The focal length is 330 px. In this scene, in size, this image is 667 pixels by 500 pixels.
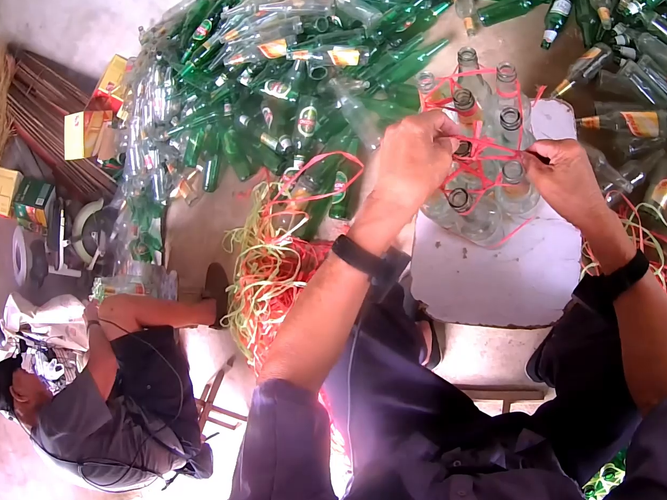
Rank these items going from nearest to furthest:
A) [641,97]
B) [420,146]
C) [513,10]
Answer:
[420,146] → [641,97] → [513,10]

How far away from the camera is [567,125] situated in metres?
0.48

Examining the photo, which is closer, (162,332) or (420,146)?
(420,146)

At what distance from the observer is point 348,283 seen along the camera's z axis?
0.32 metres

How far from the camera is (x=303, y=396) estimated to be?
310mm

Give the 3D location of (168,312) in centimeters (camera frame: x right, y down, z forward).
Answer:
(-57.1, 21.5, 101.7)

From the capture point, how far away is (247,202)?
1231mm

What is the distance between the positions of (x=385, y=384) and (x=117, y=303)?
85.2cm

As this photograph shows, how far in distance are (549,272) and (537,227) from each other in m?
0.09

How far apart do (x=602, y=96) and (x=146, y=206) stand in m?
2.01

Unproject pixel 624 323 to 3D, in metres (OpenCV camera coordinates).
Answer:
(0.290, 0.083, 0.231)

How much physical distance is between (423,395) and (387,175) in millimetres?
307

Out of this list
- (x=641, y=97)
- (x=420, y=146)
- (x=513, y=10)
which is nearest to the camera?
(x=420, y=146)

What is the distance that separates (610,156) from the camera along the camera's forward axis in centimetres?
54.8

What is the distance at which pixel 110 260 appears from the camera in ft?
6.04

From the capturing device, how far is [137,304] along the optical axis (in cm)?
89.2

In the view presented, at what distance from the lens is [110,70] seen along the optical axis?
1425 millimetres

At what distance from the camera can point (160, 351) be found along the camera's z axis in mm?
863

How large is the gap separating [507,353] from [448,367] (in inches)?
6.25

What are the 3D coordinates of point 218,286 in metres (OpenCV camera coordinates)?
(-0.446, 0.143, 1.210)

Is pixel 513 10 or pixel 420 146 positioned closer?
pixel 420 146

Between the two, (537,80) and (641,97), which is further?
(537,80)

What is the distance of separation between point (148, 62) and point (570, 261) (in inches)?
81.71
